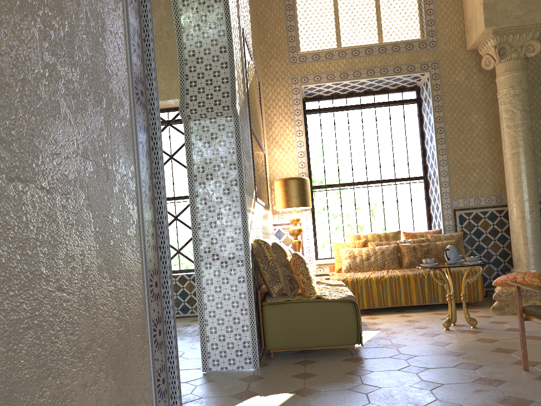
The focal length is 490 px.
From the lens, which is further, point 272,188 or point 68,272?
point 272,188

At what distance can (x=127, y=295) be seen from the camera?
202cm

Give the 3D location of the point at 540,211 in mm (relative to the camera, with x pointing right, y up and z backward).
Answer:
(5772, -176, -10564)

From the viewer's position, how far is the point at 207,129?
20.1 feet

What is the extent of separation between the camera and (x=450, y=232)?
10.7 m

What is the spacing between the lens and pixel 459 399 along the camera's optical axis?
14.0 feet

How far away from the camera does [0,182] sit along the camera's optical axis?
126cm

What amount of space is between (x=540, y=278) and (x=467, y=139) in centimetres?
369

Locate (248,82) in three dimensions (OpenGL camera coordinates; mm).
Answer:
(-344, 1904, -7908)

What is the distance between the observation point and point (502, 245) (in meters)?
10.6

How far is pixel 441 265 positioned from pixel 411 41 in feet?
18.8

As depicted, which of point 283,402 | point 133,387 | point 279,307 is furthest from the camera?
point 279,307

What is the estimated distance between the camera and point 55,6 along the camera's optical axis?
1.66 meters

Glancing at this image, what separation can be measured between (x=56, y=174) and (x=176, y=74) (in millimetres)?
10396

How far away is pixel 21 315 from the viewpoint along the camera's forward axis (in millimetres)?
1280

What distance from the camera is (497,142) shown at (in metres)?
10.7

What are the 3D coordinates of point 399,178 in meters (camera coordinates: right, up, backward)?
(3.07, 0.57, -11.80)

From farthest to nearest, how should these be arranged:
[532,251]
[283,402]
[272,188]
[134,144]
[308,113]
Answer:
[308,113] → [272,188] → [532,251] → [283,402] → [134,144]

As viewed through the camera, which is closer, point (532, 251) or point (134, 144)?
point (134, 144)

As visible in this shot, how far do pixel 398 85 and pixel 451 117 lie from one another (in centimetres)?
156

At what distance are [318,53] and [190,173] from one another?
625 centimetres

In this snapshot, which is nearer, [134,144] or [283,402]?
[134,144]

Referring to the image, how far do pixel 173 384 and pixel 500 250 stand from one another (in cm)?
974
